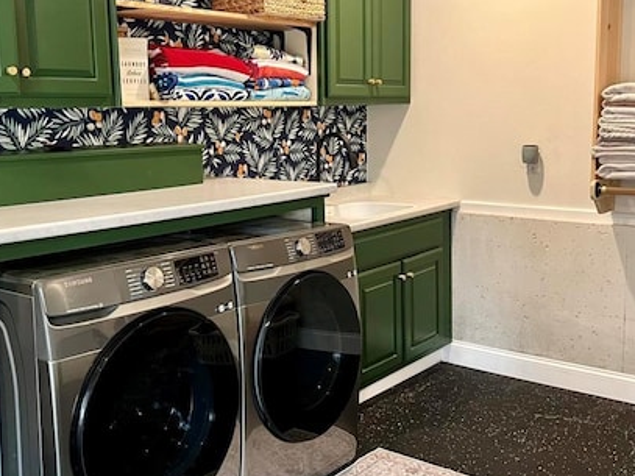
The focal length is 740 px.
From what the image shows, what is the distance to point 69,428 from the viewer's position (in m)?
1.82

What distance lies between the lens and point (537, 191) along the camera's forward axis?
3.64m

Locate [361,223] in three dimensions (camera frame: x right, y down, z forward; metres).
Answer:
(0.19, -0.06, 3.20)

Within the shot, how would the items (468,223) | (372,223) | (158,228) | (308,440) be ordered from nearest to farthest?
(158,228)
(308,440)
(372,223)
(468,223)

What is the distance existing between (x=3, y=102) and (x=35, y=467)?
111cm

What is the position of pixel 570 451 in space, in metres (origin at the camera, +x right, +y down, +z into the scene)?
(0.98, 0.83, 2.96)

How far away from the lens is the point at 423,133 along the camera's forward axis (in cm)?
400

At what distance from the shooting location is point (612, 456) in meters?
2.93

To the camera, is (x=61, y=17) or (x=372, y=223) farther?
(x=372, y=223)

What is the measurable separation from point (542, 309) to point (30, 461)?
259 centimetres

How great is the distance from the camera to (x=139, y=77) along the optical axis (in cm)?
273

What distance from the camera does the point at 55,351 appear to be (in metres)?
1.78

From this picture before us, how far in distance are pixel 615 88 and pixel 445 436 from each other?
1596 mm

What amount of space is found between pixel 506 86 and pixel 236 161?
139 centimetres

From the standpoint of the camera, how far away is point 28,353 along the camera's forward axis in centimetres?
181

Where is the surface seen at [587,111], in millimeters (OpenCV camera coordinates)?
(1254, -590, 3455)

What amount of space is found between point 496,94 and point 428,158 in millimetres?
513

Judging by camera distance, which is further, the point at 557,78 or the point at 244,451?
the point at 557,78

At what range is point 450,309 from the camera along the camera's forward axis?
3.96 meters

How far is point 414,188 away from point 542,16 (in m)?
1.11

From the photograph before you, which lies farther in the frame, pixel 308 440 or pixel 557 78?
pixel 557 78

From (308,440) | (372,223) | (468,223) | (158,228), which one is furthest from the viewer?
(468,223)

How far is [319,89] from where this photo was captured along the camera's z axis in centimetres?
349
